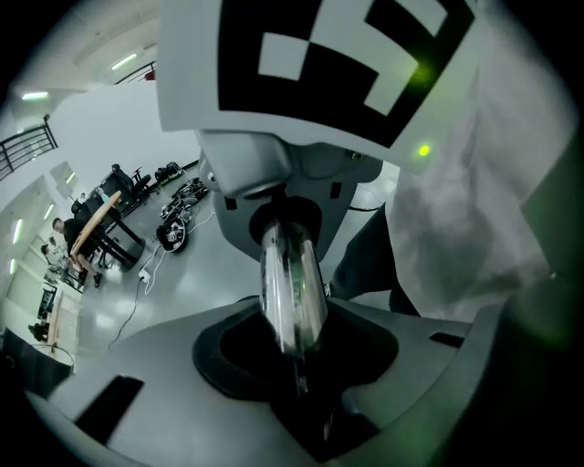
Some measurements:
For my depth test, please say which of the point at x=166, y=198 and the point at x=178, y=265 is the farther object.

point at x=166, y=198

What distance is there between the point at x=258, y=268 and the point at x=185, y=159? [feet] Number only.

12.6

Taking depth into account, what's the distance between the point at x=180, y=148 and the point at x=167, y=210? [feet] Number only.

7.6

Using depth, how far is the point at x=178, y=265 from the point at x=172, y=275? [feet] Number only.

0.3

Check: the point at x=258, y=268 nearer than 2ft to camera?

No

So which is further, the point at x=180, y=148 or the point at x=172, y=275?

point at x=180, y=148

